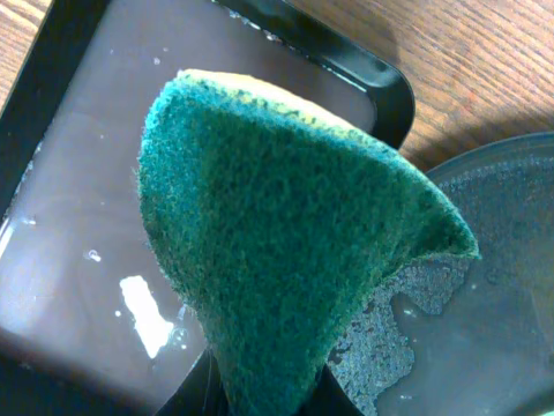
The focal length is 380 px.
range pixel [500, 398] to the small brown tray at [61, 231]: 12.9 in
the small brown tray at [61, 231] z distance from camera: 8.8 in
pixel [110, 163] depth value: 8.8 in
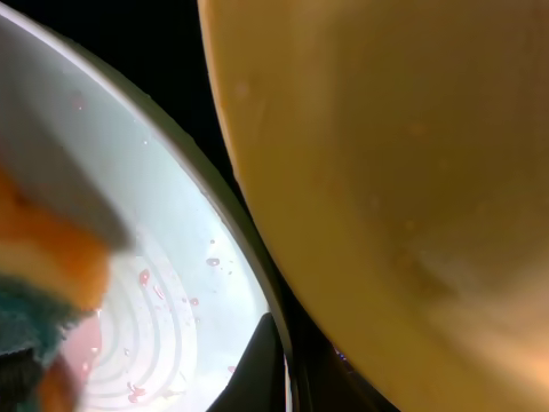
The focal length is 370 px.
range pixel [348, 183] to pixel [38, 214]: 3.4 in
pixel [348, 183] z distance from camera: 3.2 in
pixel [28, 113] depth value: 3.8 in
